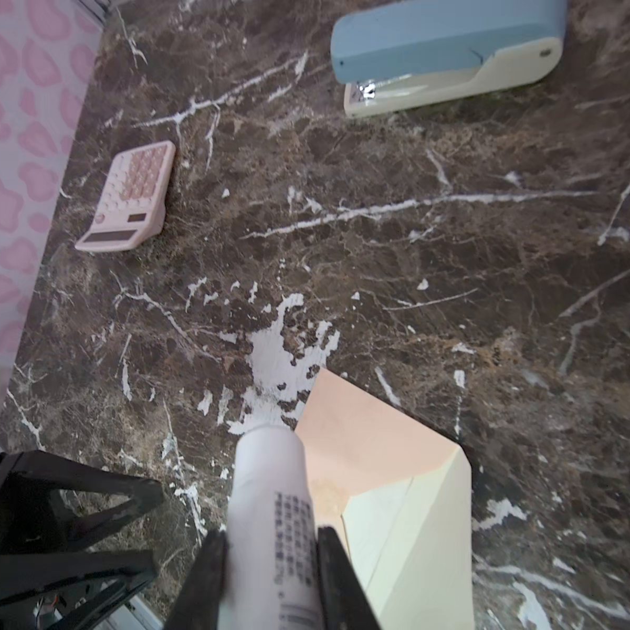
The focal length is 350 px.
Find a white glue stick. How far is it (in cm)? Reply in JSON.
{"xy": [271, 567], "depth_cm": 7.9}
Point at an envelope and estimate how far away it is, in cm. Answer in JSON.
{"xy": [387, 473], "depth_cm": 26.2}
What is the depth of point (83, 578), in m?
0.154
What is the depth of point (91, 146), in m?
0.559
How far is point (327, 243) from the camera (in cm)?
31.7
